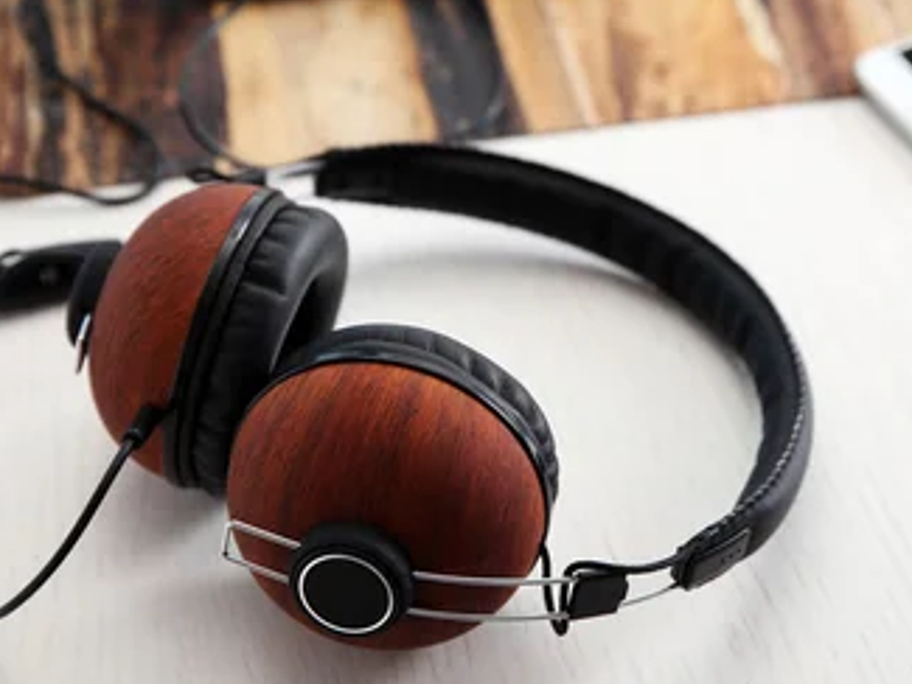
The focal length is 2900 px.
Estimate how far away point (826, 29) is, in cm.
88.7
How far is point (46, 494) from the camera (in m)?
0.748
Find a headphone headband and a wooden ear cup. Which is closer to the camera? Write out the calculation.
Headphone headband: pixel (652, 264), depth: about 80.1 cm
Wooden ear cup: pixel (385, 494), depth: about 67.3 cm
Compare the depths: 67.3 < 80.1
Answer: wooden ear cup
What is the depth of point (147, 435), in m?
0.704
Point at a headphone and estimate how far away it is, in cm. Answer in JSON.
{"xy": [371, 407], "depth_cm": 67.7}
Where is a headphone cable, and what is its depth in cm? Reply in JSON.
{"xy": [32, 183], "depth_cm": 82.0}
